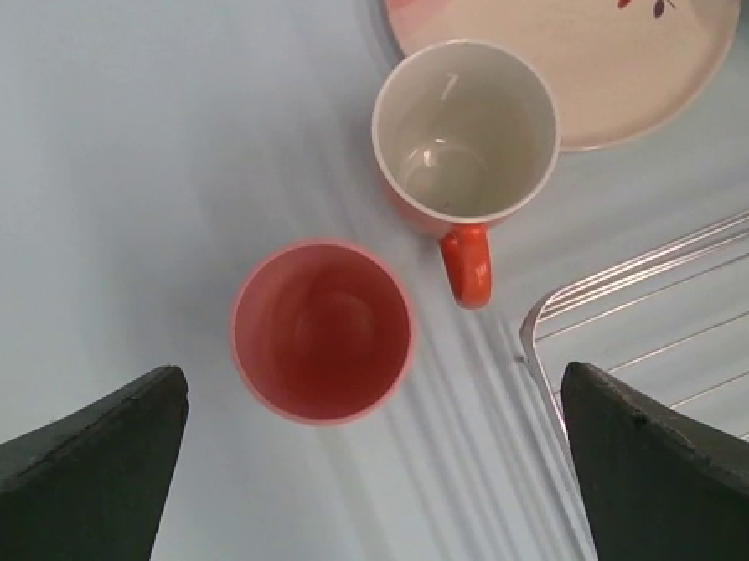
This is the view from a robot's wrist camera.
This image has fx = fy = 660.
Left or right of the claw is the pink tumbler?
Left.
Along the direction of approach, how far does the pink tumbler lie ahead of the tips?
14.6 cm.
